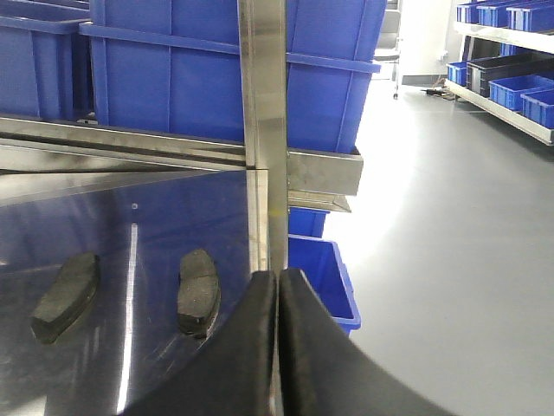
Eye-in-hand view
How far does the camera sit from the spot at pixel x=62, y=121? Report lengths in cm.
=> Roughly 72.1 cm.
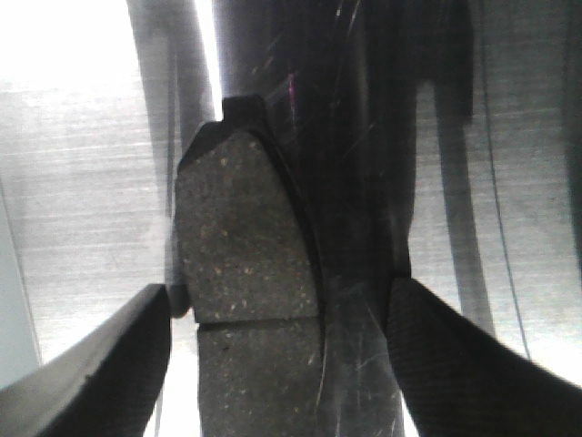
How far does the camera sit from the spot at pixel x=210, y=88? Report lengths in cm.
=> Roughly 12.0 cm.
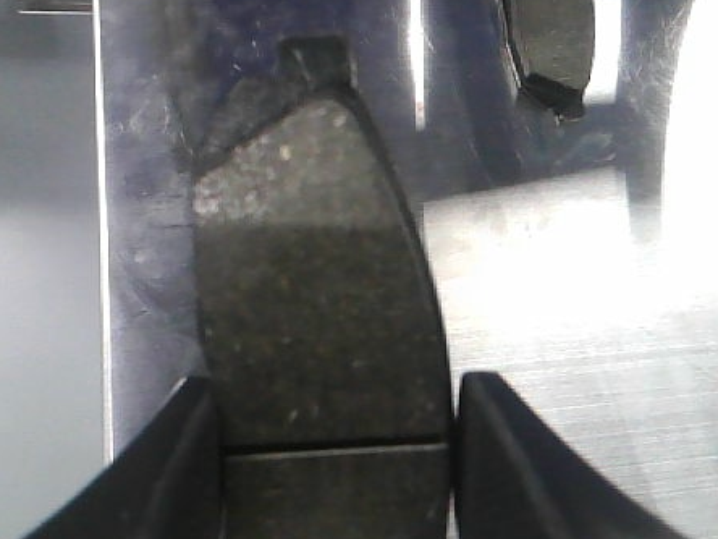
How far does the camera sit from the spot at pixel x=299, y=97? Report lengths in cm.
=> Roughly 11.3 cm.
